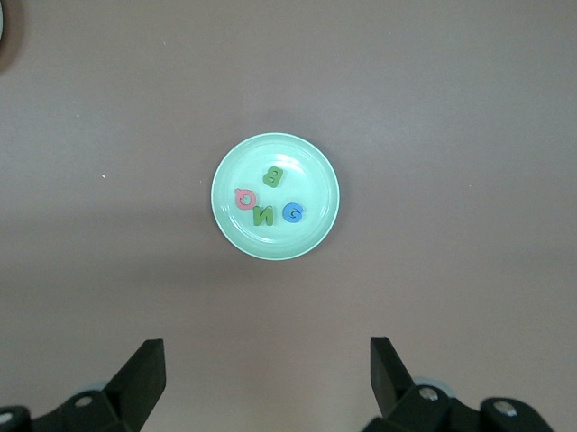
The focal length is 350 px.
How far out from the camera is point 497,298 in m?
0.58

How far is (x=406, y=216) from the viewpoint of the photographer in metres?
0.57

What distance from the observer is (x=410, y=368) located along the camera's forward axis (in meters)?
0.61

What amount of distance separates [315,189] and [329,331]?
0.25 m

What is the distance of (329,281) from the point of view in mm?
585

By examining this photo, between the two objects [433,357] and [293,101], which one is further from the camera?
[433,357]

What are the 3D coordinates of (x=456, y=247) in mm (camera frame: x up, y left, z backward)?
(-50, -273, -572)

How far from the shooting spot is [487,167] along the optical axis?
0.55 m

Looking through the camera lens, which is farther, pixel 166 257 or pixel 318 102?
pixel 166 257

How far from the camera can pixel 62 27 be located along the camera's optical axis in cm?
53.0

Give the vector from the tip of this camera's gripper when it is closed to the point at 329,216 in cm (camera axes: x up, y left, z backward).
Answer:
(6.1, -7.2, -38.6)

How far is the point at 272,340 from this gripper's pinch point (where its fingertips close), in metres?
0.47

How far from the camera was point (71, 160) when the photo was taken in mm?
560

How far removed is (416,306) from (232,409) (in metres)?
0.38

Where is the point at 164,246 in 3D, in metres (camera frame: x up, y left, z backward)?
(-0.048, 0.210, -0.581)

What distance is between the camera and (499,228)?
0.56 metres

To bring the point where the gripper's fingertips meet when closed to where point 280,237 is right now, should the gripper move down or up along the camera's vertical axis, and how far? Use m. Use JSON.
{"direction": "up", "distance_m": 0.028}

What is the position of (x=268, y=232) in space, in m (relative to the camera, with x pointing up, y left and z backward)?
(-0.025, 0.036, -0.569)

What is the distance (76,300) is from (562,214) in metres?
0.82

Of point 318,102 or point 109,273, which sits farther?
point 109,273

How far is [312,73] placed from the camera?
534 millimetres

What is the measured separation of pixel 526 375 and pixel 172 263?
2.112 feet

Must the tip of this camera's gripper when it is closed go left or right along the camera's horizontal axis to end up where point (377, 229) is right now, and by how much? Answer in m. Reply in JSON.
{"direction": "right", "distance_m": 0.152}

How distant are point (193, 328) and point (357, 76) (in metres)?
0.50

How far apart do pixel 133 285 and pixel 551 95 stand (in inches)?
29.03
